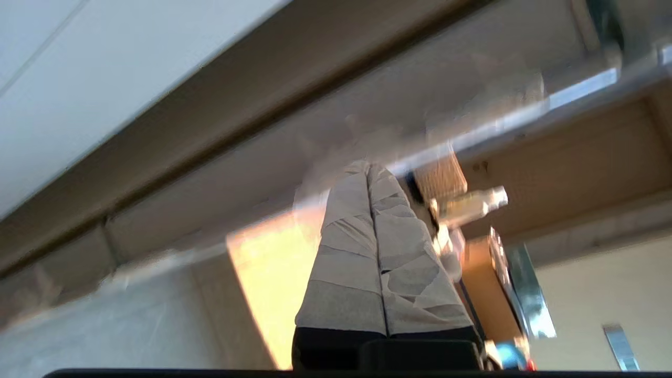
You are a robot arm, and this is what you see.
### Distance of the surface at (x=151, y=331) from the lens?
91.4 cm.

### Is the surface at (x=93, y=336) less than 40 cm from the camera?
No.

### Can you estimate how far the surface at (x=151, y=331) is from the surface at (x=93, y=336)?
13.4 cm.

